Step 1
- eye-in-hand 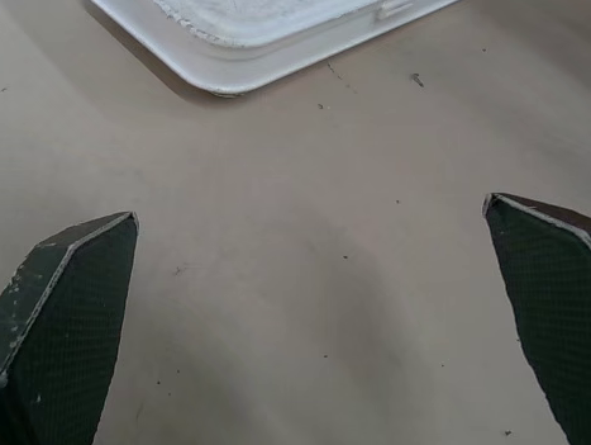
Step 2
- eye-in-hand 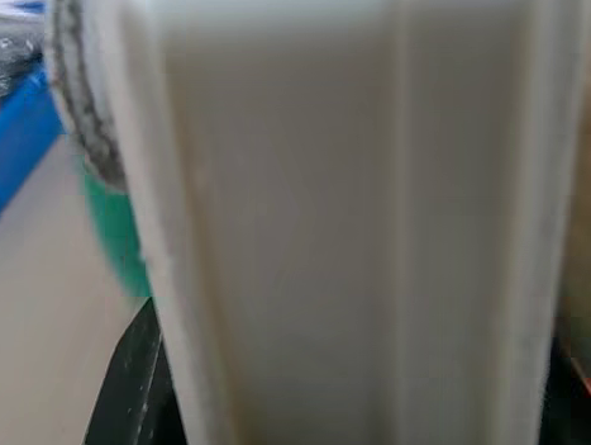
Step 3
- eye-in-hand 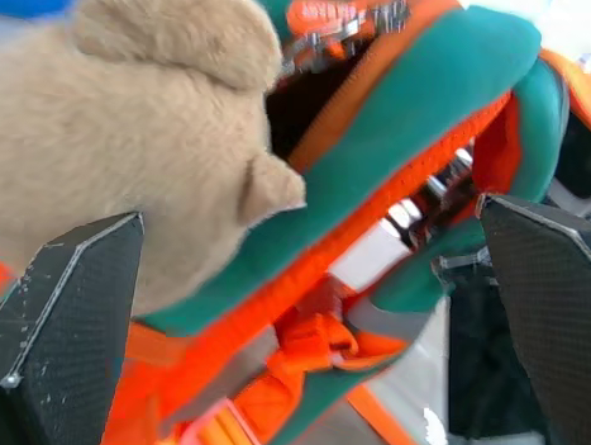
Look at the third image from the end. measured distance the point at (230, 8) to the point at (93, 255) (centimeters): 11
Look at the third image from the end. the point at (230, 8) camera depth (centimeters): 16
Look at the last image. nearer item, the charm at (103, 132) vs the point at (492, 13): charm at (103, 132)
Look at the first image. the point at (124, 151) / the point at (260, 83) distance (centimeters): 5
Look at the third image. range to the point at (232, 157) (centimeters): 11
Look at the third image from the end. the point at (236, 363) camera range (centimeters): 12
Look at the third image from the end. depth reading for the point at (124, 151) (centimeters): 15
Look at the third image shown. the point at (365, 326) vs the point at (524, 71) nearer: point at (524, 71)
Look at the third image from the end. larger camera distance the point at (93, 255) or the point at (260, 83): point at (260, 83)
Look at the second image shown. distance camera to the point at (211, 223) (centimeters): 6
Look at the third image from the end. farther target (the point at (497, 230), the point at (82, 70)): point at (82, 70)
